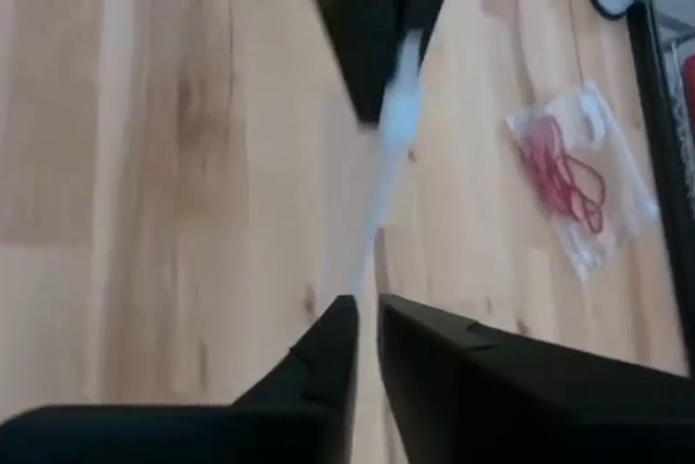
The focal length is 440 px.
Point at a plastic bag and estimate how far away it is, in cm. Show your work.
Pixel: (597, 199)
Edges: (549, 104), (621, 245)
Span in the image = sqrt((621 - 549)^2 + (245 - 104)^2) = 158 px
Physical span ≈ 15.5 cm
Distance = focal length * physical span / span in the image = 440 * 15.5 / 158 = 43.2 cm
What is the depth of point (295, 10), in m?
0.316
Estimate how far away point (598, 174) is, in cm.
42.8
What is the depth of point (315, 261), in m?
0.292
